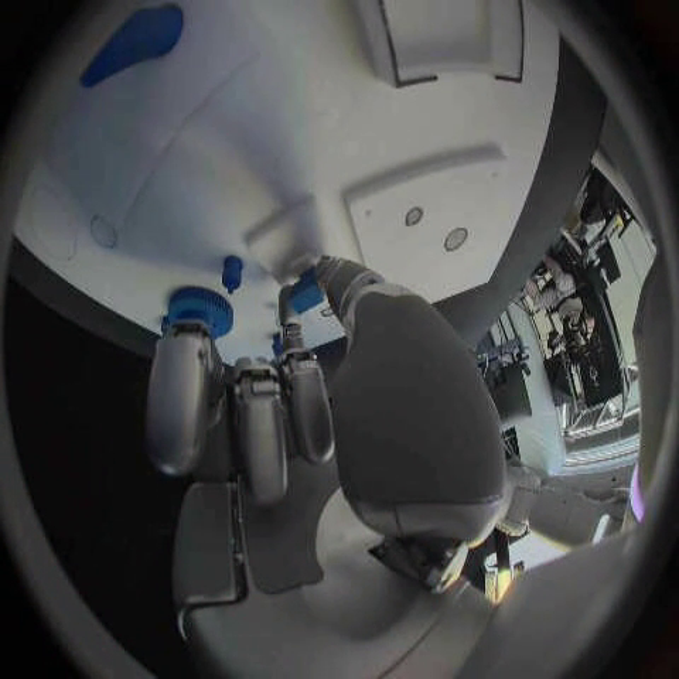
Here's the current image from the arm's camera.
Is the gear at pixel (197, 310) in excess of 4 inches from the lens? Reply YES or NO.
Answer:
YES
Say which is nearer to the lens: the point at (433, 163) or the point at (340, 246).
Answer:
point at (433, 163)
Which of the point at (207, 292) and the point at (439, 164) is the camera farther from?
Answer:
point at (207, 292)
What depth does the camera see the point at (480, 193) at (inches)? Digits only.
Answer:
3.8
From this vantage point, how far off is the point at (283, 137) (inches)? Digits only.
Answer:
2.8
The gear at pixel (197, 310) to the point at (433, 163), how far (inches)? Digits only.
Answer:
7.6
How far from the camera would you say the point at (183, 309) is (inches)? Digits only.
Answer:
5.1
